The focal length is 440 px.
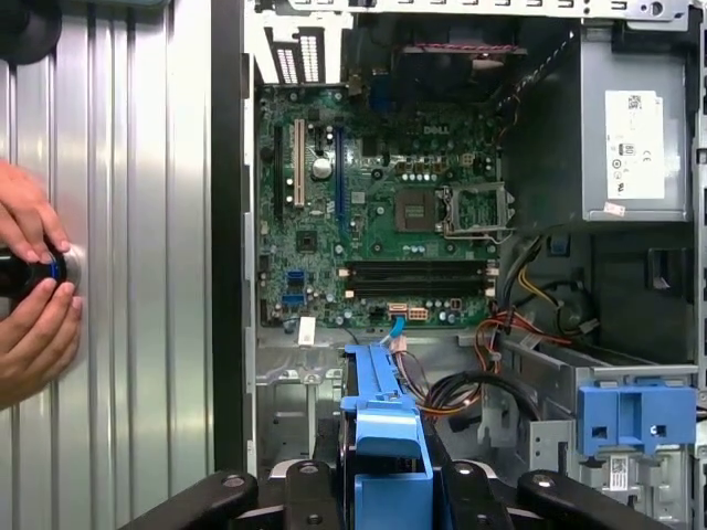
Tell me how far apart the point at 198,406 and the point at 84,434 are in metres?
0.12

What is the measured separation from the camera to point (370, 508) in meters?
0.11

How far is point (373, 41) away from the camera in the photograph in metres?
0.33

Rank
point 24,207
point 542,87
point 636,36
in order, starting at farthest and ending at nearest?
point 24,207
point 542,87
point 636,36

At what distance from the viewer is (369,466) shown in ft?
0.38

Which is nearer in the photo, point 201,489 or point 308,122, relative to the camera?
point 201,489

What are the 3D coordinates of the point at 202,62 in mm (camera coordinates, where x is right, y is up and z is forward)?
(-158, 218, 454)

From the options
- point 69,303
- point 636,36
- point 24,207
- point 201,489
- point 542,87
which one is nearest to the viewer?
point 201,489

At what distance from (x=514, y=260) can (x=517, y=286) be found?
2.8cm

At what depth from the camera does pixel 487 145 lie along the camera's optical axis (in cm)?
44.8

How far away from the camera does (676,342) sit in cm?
33.4

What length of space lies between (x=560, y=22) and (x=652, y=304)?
23.8cm

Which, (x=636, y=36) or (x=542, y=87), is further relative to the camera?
(x=542, y=87)

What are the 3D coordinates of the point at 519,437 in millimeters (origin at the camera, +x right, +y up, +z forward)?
(158, -159, 412)

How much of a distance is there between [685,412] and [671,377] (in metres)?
0.02

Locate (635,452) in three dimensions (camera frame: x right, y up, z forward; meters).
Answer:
(0.202, -0.130, 0.308)

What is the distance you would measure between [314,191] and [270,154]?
5.7 cm

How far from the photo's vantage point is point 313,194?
441 millimetres

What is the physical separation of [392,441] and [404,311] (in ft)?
1.08

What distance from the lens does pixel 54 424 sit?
0.45 meters

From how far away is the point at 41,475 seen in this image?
448 mm

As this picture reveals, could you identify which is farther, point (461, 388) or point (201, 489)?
point (461, 388)

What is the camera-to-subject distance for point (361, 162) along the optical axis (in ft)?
1.45
